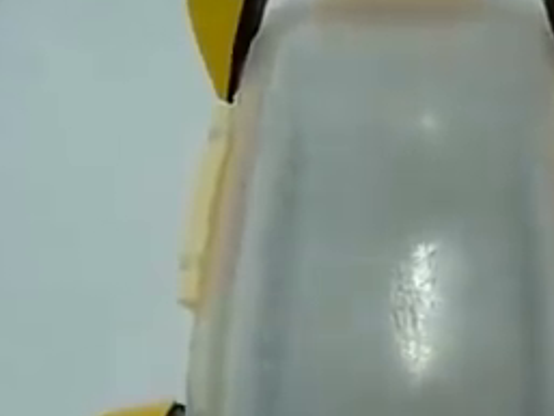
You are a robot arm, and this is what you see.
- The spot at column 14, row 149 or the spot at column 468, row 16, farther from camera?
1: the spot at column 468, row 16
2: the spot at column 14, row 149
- 2
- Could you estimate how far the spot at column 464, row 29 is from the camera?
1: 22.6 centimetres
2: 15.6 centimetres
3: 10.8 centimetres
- 2
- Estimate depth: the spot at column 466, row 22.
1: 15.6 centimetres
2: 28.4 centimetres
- 1
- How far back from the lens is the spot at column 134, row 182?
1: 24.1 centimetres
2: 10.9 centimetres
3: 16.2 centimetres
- 1
